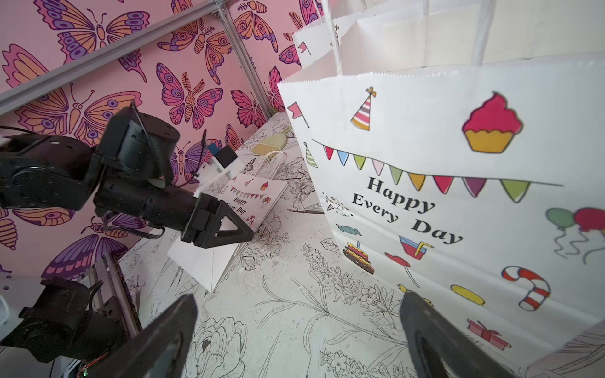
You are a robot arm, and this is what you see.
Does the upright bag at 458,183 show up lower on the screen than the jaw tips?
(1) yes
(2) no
2
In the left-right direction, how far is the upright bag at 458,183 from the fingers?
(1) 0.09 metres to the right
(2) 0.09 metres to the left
1
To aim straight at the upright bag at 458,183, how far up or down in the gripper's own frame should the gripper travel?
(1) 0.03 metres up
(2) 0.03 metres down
1
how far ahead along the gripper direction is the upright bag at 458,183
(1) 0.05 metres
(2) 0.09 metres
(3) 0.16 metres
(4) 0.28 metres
1
